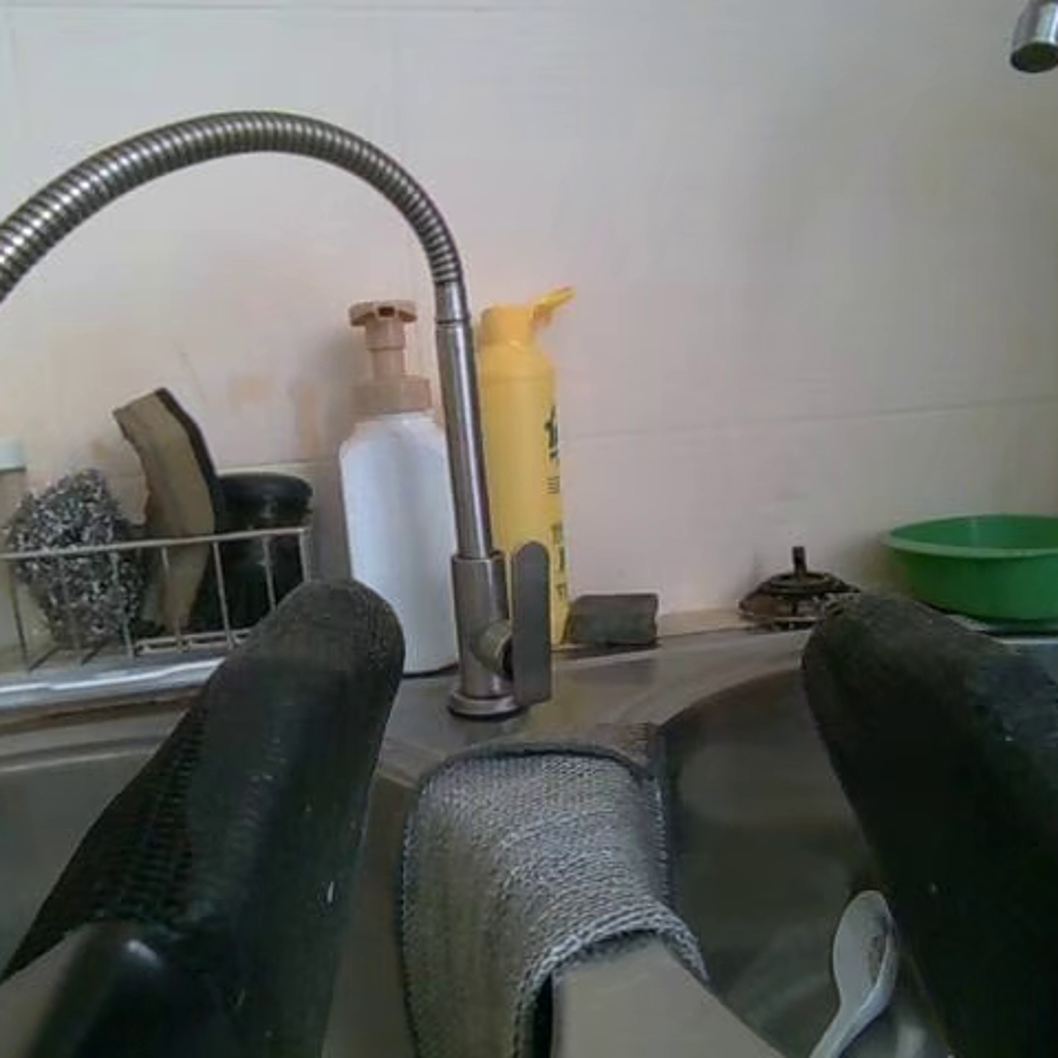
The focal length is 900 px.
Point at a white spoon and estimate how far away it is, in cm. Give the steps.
Location: (865, 942)
Edge pixels: (833, 972), (894, 984)
Size in the image = √((894 - 833)² + (984 - 972)²) = 62 px
Physical size ≈ 2.9 cm
Distance from the camera = focal length · physical size / size in the image = 900 · 2.9 / 62 = 42.1 cm
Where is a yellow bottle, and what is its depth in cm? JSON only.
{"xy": [512, 369], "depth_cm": 48.5}
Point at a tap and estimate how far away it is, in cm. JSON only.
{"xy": [503, 640], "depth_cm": 39.5}
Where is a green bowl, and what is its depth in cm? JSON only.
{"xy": [1037, 574], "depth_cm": 48.1}
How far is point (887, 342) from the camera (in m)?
0.588
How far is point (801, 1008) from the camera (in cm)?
44.3
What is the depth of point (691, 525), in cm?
56.8
